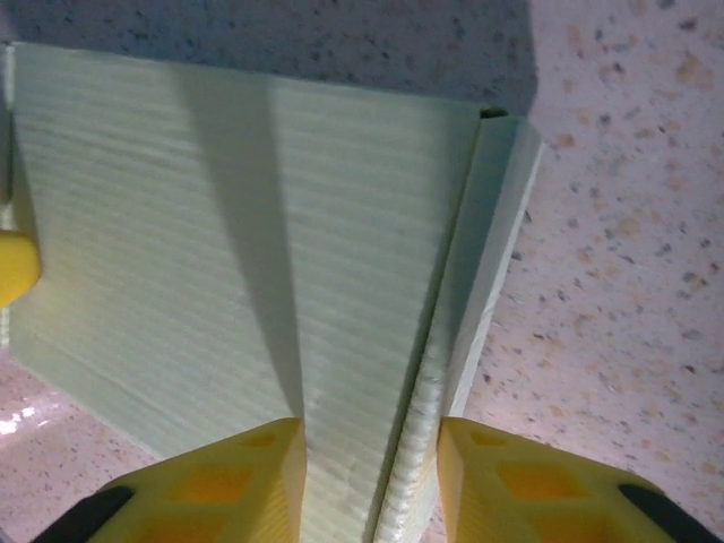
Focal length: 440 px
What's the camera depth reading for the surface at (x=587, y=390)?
I'd say 4.4 inches.

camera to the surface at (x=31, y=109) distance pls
Looks like 4.9 inches.

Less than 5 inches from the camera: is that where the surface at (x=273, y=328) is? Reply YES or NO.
YES

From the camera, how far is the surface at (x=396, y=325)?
I'd say 3.3 inches.

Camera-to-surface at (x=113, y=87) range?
Looks like 4.3 inches.

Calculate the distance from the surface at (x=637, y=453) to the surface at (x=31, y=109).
Roughly 7.4 inches.

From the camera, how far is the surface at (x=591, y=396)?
4.4 inches.

